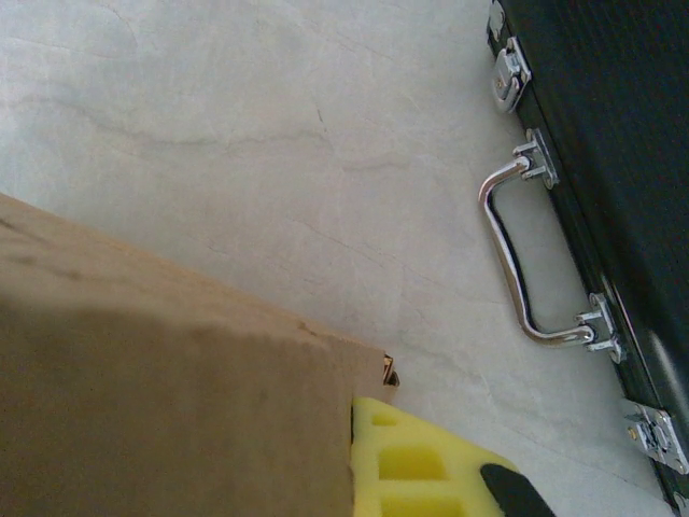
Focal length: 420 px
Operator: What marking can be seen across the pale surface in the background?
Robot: The pale surface has thin, irregular grey veins resembling marble.
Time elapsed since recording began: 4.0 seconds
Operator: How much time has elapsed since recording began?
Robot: 4.0 seconds
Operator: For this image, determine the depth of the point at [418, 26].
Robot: 28.5 centimetres.
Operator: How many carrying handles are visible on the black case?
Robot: There is one carrying handle visible on the black case.
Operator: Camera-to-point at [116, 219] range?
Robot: 30.0 centimetres.
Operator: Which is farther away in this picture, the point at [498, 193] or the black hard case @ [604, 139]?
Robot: The point at [498, 193].
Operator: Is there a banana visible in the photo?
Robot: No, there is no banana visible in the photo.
